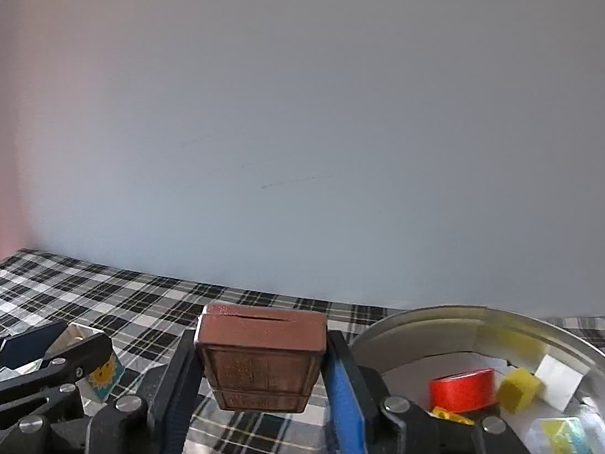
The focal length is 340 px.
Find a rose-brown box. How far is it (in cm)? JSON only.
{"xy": [260, 355], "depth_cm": 10.2}
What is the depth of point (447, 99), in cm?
30.3
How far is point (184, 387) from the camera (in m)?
0.087
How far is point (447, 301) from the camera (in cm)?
37.5
